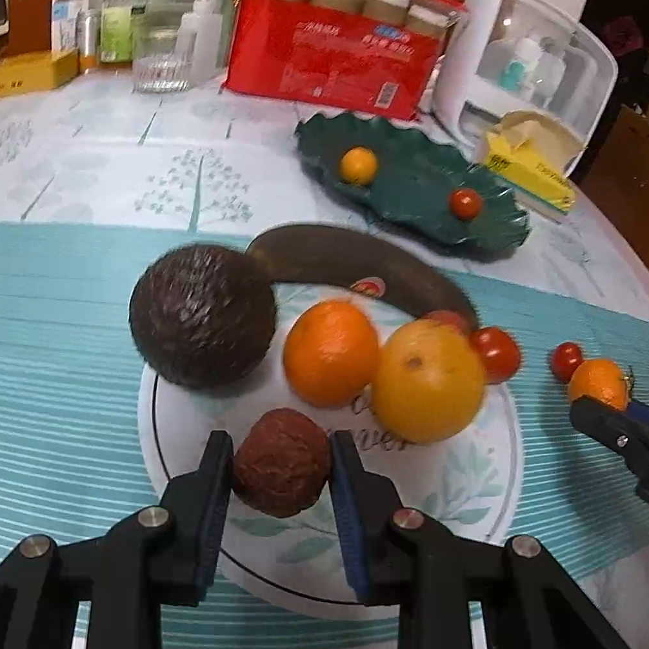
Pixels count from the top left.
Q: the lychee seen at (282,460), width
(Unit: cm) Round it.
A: 3 cm
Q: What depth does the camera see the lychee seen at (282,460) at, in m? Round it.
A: 0.10 m
